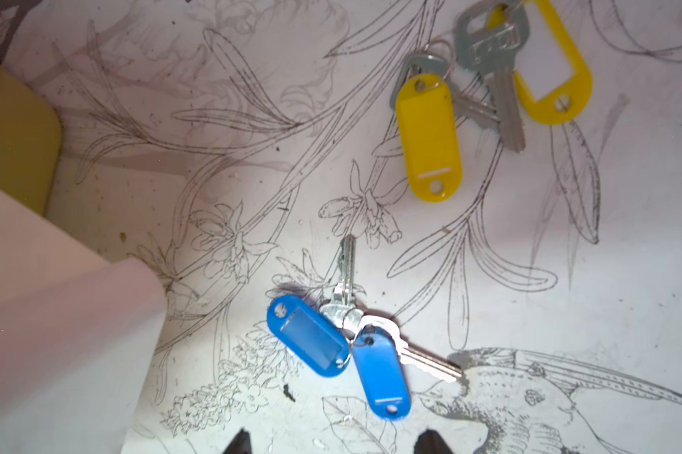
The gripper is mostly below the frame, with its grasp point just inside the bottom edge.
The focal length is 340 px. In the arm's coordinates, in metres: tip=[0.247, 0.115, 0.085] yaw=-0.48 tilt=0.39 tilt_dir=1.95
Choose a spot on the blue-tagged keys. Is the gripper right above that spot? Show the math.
Blue-tagged keys: at (333, 347)
Where the gripper would land: (384, 339)
Gap right in the picture ≈ -0.026 m
Gap up in the picture ≈ -0.007 m
Picture right, in the arm's axes = (cos(yaw), sin(yaw)) = (cos(-0.48), sin(-0.48)) = (0.887, -0.462)
Picture up, in the arm's axes = (-sin(yaw), cos(yaw)) = (0.462, 0.887)
Move = gap right · picture right + gap up · picture up = -0.026 · (0.887, -0.462) + (-0.007) · (0.462, 0.887) = (-0.026, 0.006) m
Goal = tip + move = (0.247, 0.115) + (-0.026, 0.006) = (0.221, 0.121) m
Distance to move = √((-0.026)² + 0.006²) = 0.027 m
Lined up (within 0.02 m)? 0.027 ≥ 0.02, so no
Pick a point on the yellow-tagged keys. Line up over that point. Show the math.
Yellow-tagged keys: at (429, 129)
Where the gripper would land: (384, 339)
Gap right in the picture ≈ 0.015 m
Gap up in the picture ≈ 0.090 m
Picture right, in the arm's axes = (cos(yaw), sin(yaw)) = (cos(-0.48), sin(-0.48)) = (0.887, -0.462)
Picture up, in the arm's axes = (-sin(yaw), cos(yaw)) = (0.462, 0.887)
Move = gap right · picture right + gap up · picture up = 0.015 · (0.887, -0.462) + 0.090 · (0.462, 0.887) = (0.055, 0.073) m
Goal = tip + move = (0.247, 0.115) + (0.055, 0.073) = (0.302, 0.188) m
Distance to move = √(0.055² + 0.073²) = 0.091 m
Lined up before moving (within 0.02 m)? 0.091 ≥ 0.02, so no
